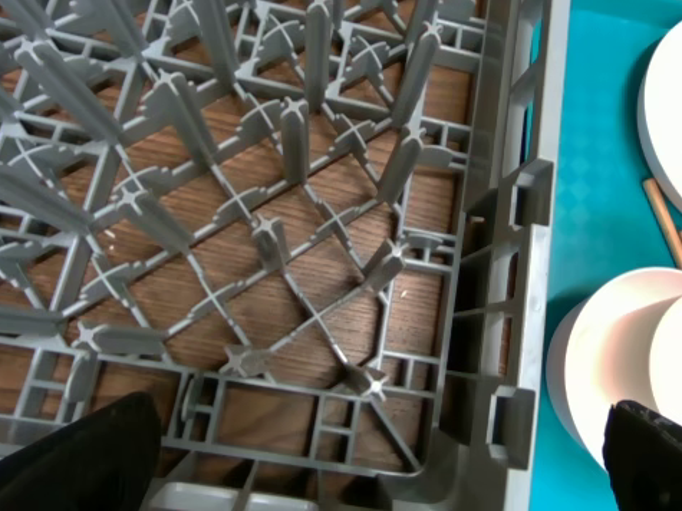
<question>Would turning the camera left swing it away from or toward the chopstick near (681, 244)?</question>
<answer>away from</answer>
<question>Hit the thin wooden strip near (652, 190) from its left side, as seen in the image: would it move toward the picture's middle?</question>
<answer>no</answer>
